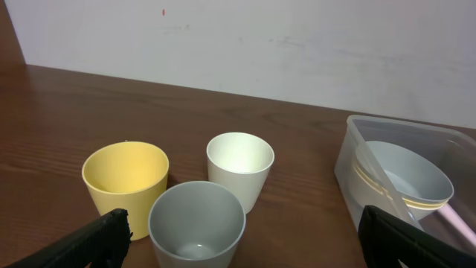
the yellow cup @ (126, 167) range from camera = 0.269 meters.
the grey cup @ (197, 216) offset from the jaw tips along pointing direction = 0.109 meters.
L/R of the yellow cup @ (126, 167) w.r.t. gripper = Left.
